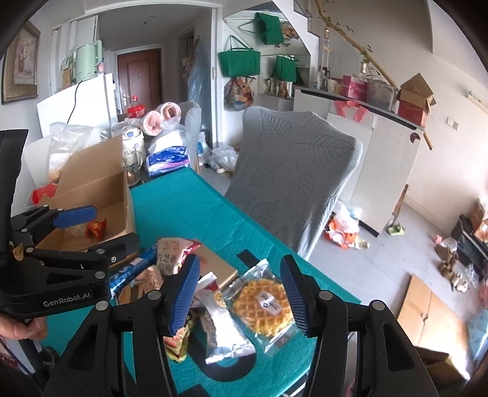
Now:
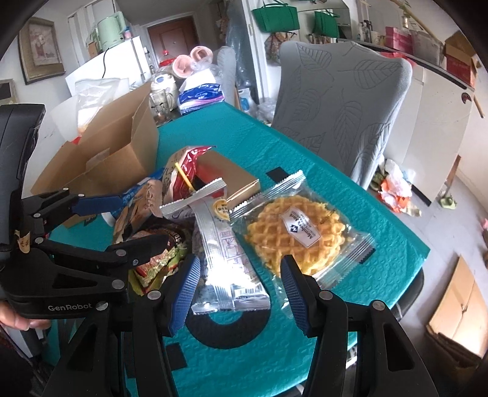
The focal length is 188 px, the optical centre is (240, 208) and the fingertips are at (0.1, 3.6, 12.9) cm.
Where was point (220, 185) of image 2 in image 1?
[212, 278]
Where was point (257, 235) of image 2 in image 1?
[241, 310]
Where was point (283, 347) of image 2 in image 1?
[269, 373]
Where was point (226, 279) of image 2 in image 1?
[229, 342]
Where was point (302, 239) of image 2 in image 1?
[271, 311]
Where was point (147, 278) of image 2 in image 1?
[178, 349]
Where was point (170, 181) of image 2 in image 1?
[167, 268]
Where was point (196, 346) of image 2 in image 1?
[213, 383]
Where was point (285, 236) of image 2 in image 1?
[260, 310]
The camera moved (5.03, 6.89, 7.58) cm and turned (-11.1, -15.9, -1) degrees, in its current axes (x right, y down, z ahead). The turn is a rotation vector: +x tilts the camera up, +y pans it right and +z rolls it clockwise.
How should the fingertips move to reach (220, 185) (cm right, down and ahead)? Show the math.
Match in image 1: (212, 278)
Lens distortion: too large to triangulate
Depth by eye ≈ 18.0 cm
Right of the camera = (x - centre x) × depth / focal length = (220 - 240) × 18.0 / 188 = -1.9 cm
Down from the camera = (y - centre y) × depth / focal length = (185 - 208) × 18.0 / 188 = -2.2 cm
Offset = (right, down, depth) - fingertips = (-1.9, -2.2, 18.0) - (0.1, 3.6, 12.9) = (-2.0, -5.8, 5.1) cm
Between the fingers? no
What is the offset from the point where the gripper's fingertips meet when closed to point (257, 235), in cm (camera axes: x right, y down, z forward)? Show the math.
Match in image 1: (241, 310)
Lens distortion: too large to triangulate
Depth by eye ≈ 16.3 cm
Right of the camera = (x - centre x) × depth / focal length = (257 - 240) × 16.3 / 188 = 1.5 cm
Down from the camera = (y - centre y) × depth / focal length = (235 - 208) × 16.3 / 188 = 2.3 cm
Offset = (right, down, depth) - fingertips = (1.5, 2.3, 16.3) - (0.1, 3.6, 12.9) = (1.4, -1.3, 3.4) cm
Between the fingers? no
